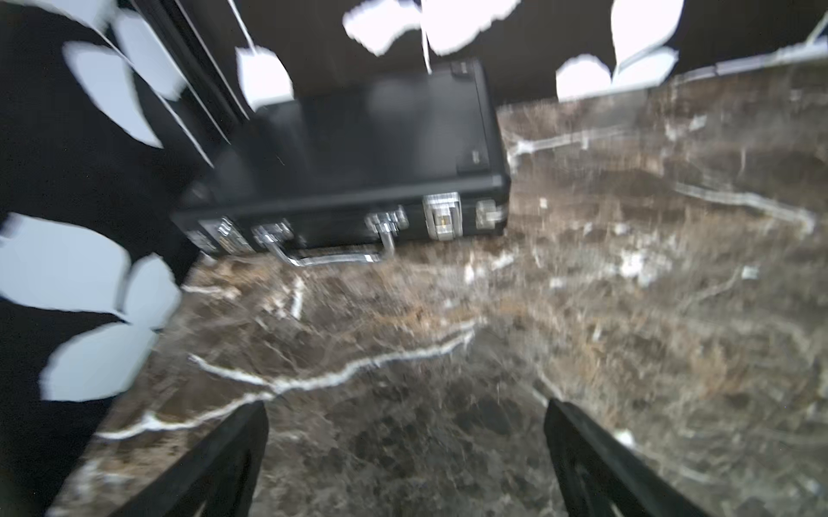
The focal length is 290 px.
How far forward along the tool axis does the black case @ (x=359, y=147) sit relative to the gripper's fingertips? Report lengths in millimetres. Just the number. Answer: 213
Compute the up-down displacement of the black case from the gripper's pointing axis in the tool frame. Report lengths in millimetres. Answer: up: 47
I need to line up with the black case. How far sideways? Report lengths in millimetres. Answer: left: 43
